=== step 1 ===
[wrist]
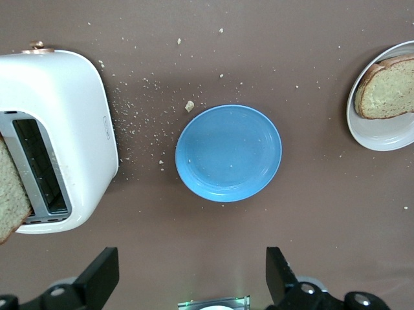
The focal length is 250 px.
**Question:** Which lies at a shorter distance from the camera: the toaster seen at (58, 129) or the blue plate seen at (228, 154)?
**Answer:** toaster

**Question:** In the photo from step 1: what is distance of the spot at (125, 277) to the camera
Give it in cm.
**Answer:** 60.6

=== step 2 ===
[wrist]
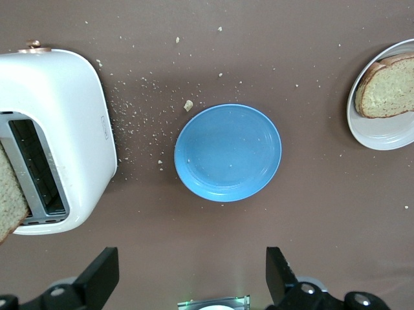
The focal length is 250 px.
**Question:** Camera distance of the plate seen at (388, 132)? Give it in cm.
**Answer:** 48.3

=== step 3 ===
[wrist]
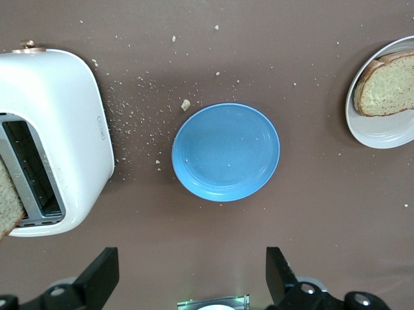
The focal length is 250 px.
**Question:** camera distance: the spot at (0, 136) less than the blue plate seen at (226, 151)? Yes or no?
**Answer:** yes

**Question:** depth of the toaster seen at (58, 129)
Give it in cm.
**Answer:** 27.9

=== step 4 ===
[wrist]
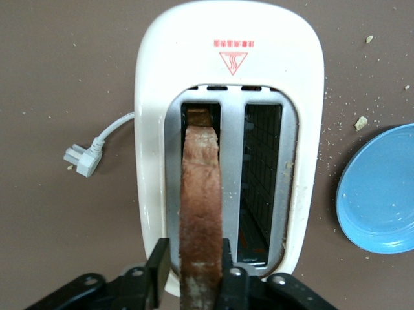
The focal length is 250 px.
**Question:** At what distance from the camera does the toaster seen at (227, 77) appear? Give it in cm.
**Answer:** 15.4

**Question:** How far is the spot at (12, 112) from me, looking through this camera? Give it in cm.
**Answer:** 29.6

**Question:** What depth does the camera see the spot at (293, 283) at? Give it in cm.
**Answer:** 10.5

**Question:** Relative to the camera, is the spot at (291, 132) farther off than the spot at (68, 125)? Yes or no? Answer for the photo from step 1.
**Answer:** yes

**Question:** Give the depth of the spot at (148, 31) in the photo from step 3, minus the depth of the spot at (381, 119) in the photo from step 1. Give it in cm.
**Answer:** -9.4

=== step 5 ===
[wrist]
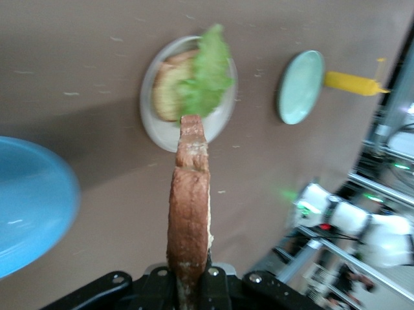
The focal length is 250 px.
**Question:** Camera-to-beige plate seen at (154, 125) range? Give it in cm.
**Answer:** 41.0

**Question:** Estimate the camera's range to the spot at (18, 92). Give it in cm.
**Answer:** 28.0

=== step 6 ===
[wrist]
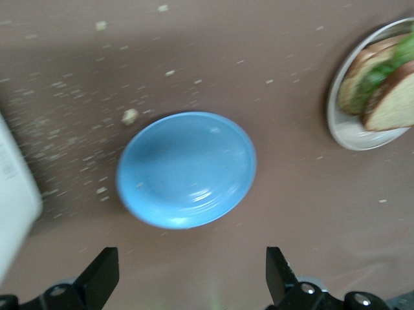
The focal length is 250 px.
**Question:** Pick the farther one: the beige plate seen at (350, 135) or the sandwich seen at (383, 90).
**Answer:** beige plate

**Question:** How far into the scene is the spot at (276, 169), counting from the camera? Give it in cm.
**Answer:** 42.9

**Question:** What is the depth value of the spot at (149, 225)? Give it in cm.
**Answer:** 42.0

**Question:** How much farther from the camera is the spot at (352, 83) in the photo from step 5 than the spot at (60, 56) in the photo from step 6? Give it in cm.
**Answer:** 43.2

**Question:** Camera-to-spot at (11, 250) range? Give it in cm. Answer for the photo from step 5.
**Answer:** 33.5

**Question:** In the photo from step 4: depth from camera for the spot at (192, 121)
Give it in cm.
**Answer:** 17.0

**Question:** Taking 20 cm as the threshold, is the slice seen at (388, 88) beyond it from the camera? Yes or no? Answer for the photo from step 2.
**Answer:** yes

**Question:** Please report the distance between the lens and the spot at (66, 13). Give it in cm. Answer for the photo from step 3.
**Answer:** 35.9

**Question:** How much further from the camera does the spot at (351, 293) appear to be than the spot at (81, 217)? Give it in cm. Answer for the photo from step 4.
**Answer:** 8.2

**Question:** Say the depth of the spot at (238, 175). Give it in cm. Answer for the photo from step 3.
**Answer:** 49.8

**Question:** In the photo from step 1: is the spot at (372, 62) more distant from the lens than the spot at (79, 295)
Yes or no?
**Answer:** yes

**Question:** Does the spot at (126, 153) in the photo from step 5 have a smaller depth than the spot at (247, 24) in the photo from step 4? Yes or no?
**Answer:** no

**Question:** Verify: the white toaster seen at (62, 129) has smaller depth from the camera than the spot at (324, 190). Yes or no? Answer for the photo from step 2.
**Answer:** yes

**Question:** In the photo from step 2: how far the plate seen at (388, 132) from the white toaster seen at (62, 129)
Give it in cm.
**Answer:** 55.3

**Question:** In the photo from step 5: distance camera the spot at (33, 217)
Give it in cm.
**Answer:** 33.9

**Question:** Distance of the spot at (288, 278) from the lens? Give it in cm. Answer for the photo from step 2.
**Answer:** 11.4

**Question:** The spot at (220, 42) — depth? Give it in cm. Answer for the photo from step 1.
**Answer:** 40.1

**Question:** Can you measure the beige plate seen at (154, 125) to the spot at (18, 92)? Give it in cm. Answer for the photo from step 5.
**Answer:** 18.1

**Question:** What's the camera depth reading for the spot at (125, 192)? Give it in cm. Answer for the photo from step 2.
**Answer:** 50.1

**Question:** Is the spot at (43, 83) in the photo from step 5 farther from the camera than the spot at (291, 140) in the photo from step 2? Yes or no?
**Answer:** no

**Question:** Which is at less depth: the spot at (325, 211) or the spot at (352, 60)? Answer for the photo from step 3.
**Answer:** spot at (352, 60)

